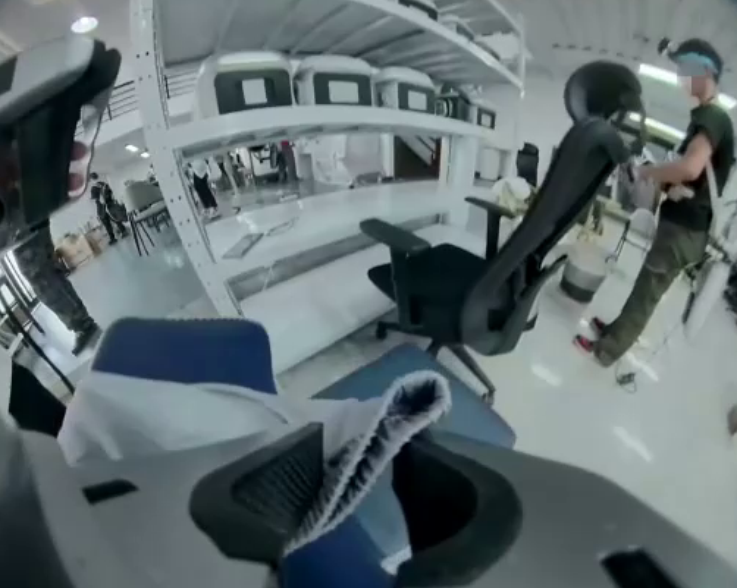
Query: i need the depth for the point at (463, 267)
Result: 0.907 m.
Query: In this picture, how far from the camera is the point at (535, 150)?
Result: 2.533 m.
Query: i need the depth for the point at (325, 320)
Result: 1.059 m.
